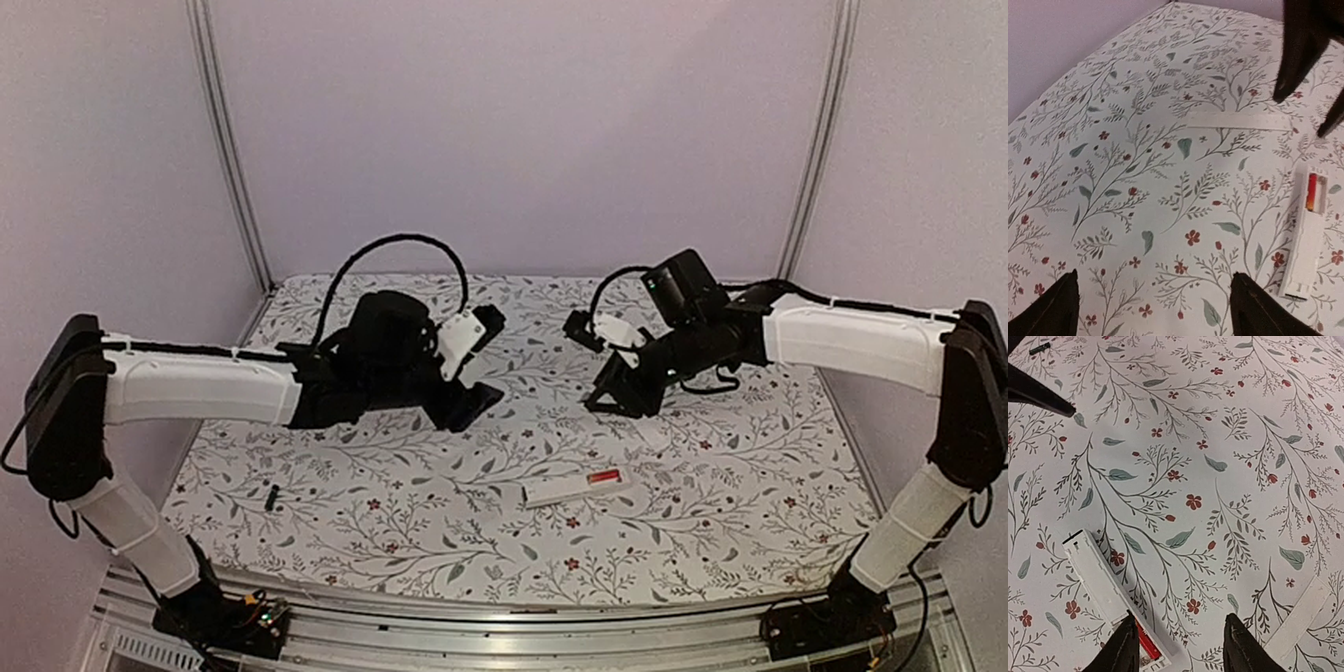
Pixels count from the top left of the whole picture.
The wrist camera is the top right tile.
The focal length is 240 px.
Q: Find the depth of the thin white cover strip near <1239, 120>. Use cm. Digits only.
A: 32
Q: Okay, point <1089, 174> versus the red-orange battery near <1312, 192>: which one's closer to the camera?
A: red-orange battery near <1312, 192>
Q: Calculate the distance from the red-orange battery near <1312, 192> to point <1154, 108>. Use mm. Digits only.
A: 253
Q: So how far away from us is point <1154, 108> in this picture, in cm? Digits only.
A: 36
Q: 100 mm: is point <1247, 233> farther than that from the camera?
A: Yes.
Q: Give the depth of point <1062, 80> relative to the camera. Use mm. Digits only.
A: 451
